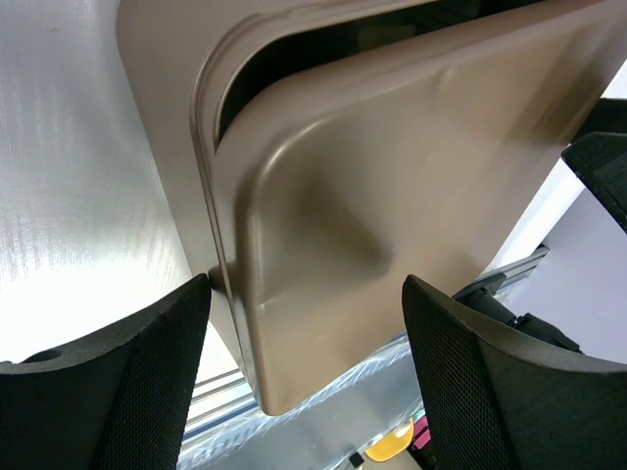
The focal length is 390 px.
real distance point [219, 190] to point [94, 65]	61 millimeters
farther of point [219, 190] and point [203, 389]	point [203, 389]
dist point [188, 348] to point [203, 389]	170 millimeters
